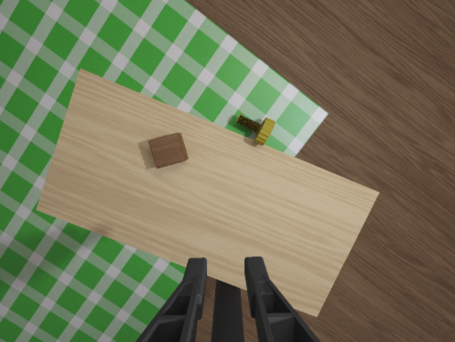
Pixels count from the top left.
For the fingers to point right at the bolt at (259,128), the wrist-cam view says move up.
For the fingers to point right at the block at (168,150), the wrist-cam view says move up.
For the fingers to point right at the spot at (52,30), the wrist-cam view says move up.
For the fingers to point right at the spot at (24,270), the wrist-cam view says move down.
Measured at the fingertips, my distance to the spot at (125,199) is 12 inches.
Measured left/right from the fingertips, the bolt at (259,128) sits 2 inches to the right.
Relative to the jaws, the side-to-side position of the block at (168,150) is 3 inches to the left.
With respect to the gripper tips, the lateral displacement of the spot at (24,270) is 13 inches to the left.
